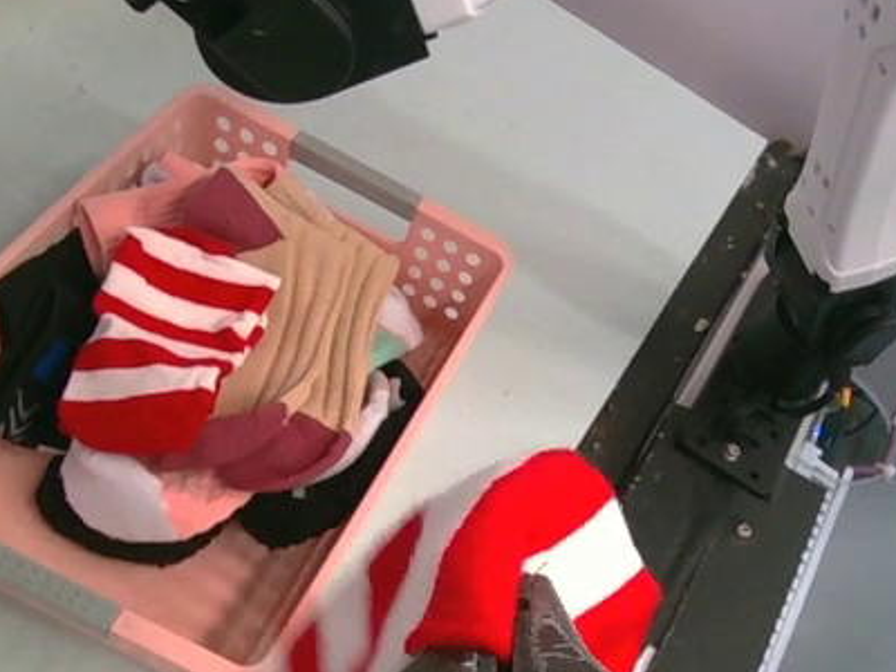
[request] Distance of the pink basket from the lens?
[1] 47.4 centimeters
[2] 82.6 centimeters
[reply] 1
[request] depth of the red-and-white striped sock near (180, 305)
[1] 13.0 centimeters
[2] 24.6 centimeters
[3] 46.4 centimeters
[4] 6.9 centimeters
[reply] 3
[request] Actual length of the red-and-white striped sock near (180, 305), please.
[1] 11.5 centimeters
[2] 6.2 centimeters
[3] 21.2 centimeters
[reply] 1
